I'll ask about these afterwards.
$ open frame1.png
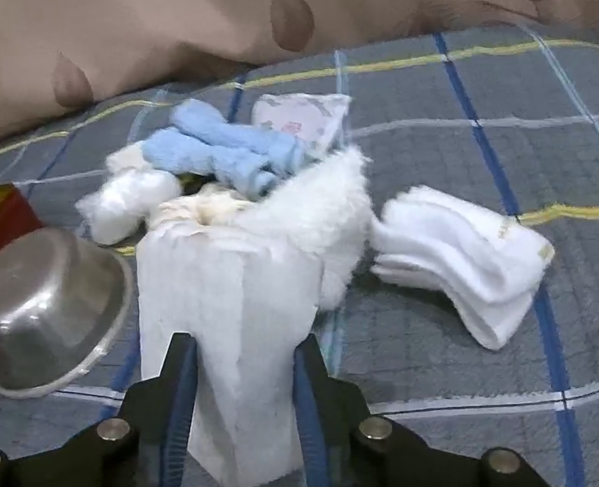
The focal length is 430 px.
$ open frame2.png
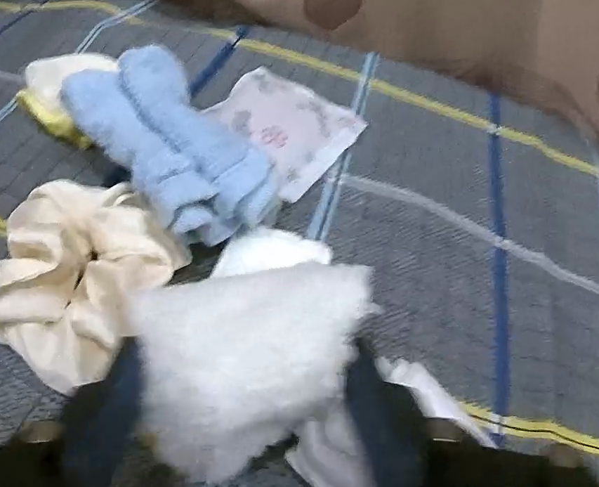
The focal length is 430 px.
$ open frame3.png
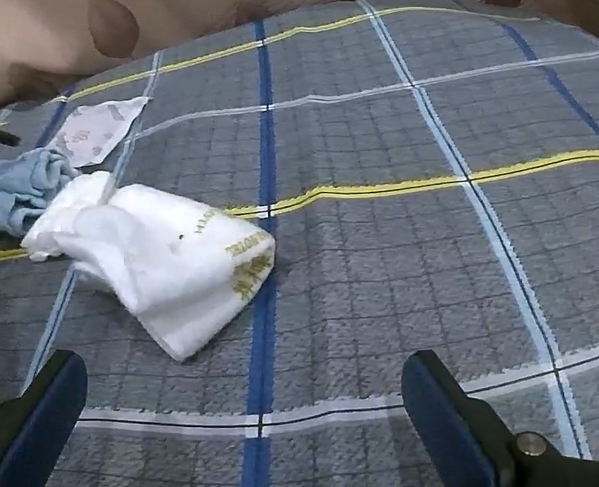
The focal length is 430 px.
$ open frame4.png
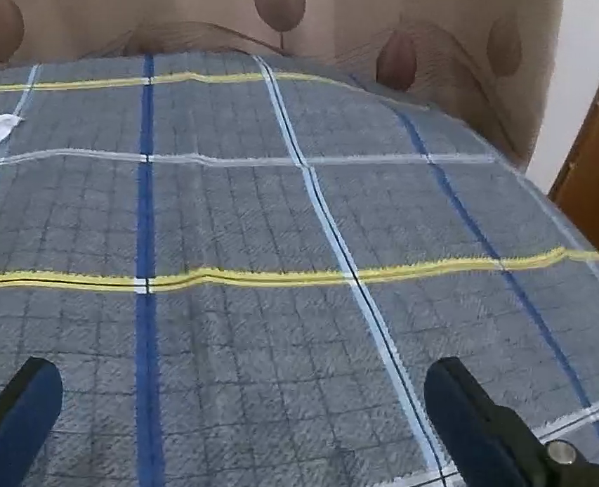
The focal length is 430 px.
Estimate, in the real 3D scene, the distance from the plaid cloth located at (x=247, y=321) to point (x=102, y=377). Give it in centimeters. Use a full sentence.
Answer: The plaid cloth located at (x=247, y=321) and point (x=102, y=377) are 6.6 centimetres apart.
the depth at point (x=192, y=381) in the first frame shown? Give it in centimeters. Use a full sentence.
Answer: Point (x=192, y=381) in the first frame shown sits 10.5 centimetres from the camera.
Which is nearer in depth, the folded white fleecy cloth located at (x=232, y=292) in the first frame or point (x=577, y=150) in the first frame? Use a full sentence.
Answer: Of the folded white fleecy cloth located at (x=232, y=292) in the first frame and point (x=577, y=150) in the first frame, nearest the camera position is the folded white fleecy cloth located at (x=232, y=292) in the first frame.
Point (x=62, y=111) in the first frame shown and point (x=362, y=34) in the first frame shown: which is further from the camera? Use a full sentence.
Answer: Checking point (x=62, y=111) in the first frame shown against point (x=362, y=34) in the first frame shown, the farther from the camera turns out to be point (x=62, y=111) in the first frame shown.
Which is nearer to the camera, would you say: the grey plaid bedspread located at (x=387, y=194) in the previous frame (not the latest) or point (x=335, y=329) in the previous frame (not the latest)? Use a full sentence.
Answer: Of the two, the grey plaid bedspread located at (x=387, y=194) in the previous frame (not the latest) and point (x=335, y=329) in the previous frame (not the latest), the one nearest the camera is point (x=335, y=329) in the previous frame (not the latest).
